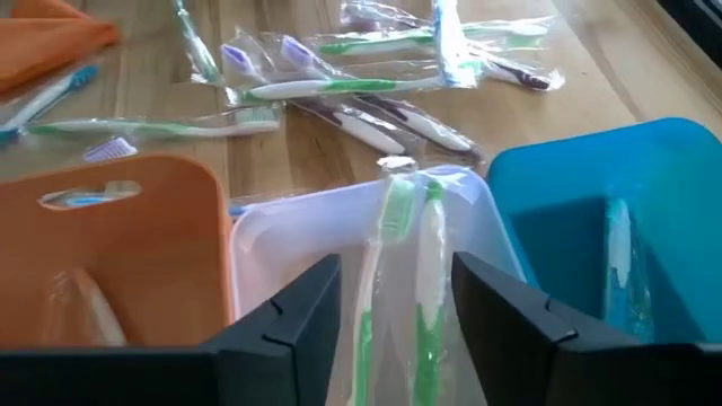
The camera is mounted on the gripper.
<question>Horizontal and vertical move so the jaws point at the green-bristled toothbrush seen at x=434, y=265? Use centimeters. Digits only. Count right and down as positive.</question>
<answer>(+2.1, +3.3)</answer>
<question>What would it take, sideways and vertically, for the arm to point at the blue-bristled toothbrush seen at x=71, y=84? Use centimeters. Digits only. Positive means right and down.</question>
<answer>(-25.5, -4.3)</answer>
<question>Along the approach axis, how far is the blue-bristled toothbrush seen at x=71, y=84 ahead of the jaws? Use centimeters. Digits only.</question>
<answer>21.5</answer>
